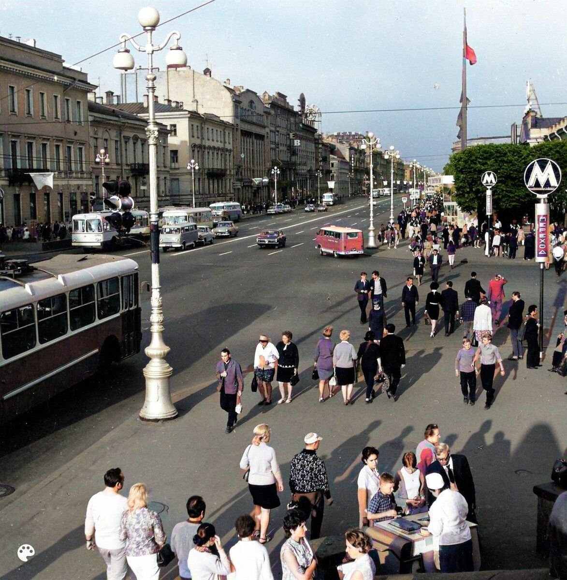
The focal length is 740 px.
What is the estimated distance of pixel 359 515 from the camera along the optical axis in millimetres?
8969

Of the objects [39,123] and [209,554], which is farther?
[39,123]

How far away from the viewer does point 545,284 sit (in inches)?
1109

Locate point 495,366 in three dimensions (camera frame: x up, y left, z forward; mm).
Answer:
(-1500, -4155, 14539)

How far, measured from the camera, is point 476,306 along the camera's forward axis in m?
18.8

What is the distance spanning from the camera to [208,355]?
18672 mm

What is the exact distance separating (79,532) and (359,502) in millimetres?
3436

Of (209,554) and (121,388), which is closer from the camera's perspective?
(209,554)

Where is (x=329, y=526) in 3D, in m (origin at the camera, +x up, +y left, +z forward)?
(-2.83, -0.55, 8.89)

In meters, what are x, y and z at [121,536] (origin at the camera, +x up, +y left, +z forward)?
(-2.29, 1.50, 6.88)

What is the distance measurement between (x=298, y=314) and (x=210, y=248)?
86.3 feet

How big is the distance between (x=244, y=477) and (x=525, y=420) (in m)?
6.21

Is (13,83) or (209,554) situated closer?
(209,554)

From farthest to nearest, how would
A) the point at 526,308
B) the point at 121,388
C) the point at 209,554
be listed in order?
the point at 526,308 > the point at 121,388 > the point at 209,554

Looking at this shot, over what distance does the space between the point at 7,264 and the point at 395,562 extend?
874 centimetres

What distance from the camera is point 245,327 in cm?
2189

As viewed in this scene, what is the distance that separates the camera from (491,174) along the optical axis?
41281mm

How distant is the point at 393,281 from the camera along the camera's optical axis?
30.7 meters

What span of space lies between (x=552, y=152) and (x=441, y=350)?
40222 mm

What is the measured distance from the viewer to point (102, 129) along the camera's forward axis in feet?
229

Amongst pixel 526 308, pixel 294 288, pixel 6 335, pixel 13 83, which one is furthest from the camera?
pixel 13 83

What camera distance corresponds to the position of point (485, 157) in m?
53.1

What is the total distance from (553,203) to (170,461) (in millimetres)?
46702
